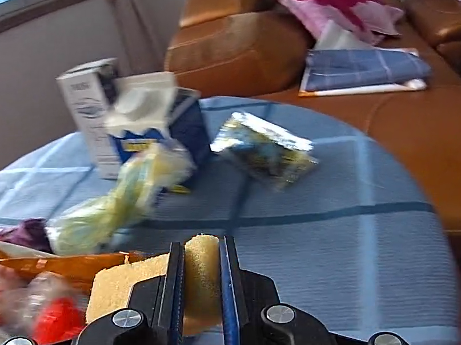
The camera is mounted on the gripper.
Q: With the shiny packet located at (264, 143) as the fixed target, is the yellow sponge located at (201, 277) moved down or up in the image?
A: up
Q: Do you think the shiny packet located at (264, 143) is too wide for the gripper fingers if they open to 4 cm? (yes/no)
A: yes
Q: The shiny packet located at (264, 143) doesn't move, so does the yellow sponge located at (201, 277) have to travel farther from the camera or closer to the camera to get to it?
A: farther
